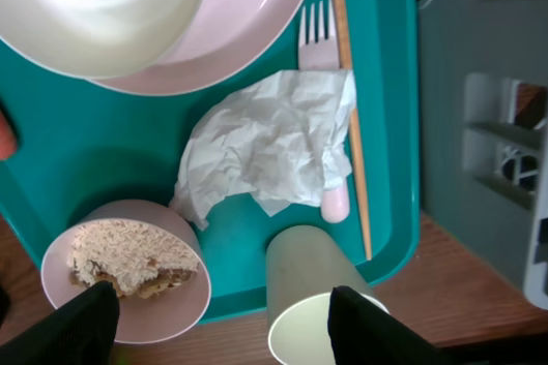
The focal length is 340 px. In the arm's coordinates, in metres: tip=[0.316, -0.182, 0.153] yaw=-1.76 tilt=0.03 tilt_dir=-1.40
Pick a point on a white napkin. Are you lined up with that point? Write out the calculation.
White napkin: at (263, 151)
Going straight down, the gripper lands at: (218, 142)
Offset right in the picture ≈ 0.028 m
Offset up in the picture ≈ -0.003 m
Picture right, in the arm's axes = (cos(yaw), sin(yaw)) = (cos(-1.76), sin(-1.76)) = (-0.188, -0.982)
Picture up, in the arm's axes = (-sin(yaw), cos(yaw)) = (0.982, -0.188)
Move = offset right * picture right + offset up * picture up = 0.028 * (-0.188, -0.982) + (-0.003) * (0.982, -0.188) = (-0.008, -0.027) m
Goal = tip + move = (0.316, -0.182) + (-0.008, -0.027) = (0.308, -0.209) m
Distance to move = sqrt((-0.008)^2 + (-0.027)^2) = 0.028 m
Lined up (within 0.02 m)? 0.028 >= 0.02, so no
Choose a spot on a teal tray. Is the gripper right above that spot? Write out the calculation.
Teal tray: at (73, 172)
Going straight down, the gripper lands at: (218, 142)
Offset right in the picture ≈ -0.108 m
Offset up in the picture ≈ -0.033 m
Picture right, in the arm's axes = (cos(yaw), sin(yaw)) = (cos(-1.76), sin(-1.76)) = (-0.188, -0.982)
Picture up, in the arm's axes = (-sin(yaw), cos(yaw)) = (0.982, -0.188)
Move = offset right * picture right + offset up * picture up = -0.108 * (-0.188, -0.982) + (-0.033) * (0.982, -0.188) = (-0.012, 0.112) m
Goal = tip + move = (0.316, -0.182) + (-0.012, 0.112) = (0.304, -0.070) m
Distance to move = sqrt((-0.012)^2 + 0.112^2) = 0.113 m
Lined up (within 0.02 m)? 0.113 >= 0.02, so no
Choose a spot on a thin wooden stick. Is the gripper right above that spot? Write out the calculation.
Thin wooden stick: at (363, 211)
Going straight down, the gripper lands at: (218, 142)
Offset right in the picture ≈ 0.114 m
Offset up in the picture ≈ -0.063 m
Picture right, in the arm's axes = (cos(yaw), sin(yaw)) = (cos(-1.76), sin(-1.76)) = (-0.188, -0.982)
Picture up, in the arm's axes = (-sin(yaw), cos(yaw)) = (0.982, -0.188)
Move = offset right * picture right + offset up * picture up = 0.114 * (-0.188, -0.982) + (-0.063) * (0.982, -0.188) = (-0.083, -0.100) m
Goal = tip + move = (0.316, -0.182) + (-0.083, -0.100) = (0.233, -0.282) m
Distance to move = sqrt((-0.083)^2 + (-0.100)^2) = 0.130 m
Lined up (within 0.02 m)? 0.130 >= 0.02, so no
